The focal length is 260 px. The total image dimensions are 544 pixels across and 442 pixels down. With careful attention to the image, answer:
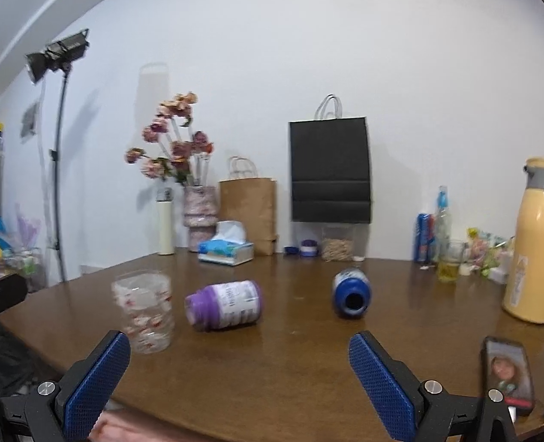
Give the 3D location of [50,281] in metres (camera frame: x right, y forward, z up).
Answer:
(-1.584, 1.366, -0.388)

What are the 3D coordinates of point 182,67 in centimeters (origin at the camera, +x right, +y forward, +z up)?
(-37.7, 101.2, 71.8)

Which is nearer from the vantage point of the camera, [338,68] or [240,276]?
[240,276]

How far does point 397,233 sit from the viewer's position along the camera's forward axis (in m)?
0.86

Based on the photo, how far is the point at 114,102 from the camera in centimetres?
111.9

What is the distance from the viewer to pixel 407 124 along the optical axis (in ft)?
2.68

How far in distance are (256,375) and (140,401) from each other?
0.412 ft

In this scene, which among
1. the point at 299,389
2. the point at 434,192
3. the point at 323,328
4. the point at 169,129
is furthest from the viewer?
the point at 169,129

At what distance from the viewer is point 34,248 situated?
1392 millimetres

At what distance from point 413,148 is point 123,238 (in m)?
1.32

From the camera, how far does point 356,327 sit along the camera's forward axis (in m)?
0.36

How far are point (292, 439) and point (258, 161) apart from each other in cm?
89.8

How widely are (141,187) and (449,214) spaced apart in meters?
1.27

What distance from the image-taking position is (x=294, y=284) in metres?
0.58

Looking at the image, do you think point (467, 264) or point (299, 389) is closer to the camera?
point (299, 389)

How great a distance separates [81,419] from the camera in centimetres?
4.6

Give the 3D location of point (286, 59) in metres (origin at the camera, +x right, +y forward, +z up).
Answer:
(0.074, 0.901, 0.640)

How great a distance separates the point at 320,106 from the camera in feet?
2.91

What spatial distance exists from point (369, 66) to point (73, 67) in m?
1.81

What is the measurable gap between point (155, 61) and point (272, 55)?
0.60 meters

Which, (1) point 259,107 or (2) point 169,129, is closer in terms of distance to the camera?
(1) point 259,107

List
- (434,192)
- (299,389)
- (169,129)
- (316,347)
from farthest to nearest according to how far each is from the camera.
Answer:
(169,129) > (434,192) > (316,347) > (299,389)

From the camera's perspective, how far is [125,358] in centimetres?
8.8
